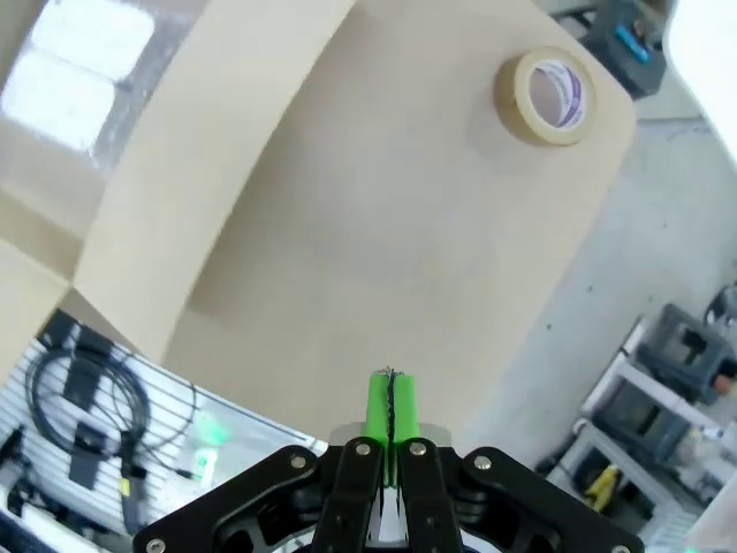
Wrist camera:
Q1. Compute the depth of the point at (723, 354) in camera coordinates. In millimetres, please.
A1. About 1404 millimetres

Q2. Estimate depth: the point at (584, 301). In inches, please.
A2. About 65.3 inches

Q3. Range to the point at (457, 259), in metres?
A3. About 0.465 metres

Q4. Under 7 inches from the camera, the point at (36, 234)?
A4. No

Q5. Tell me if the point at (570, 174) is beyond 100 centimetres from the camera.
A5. No

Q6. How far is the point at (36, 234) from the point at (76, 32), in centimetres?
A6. About 20.4 centimetres

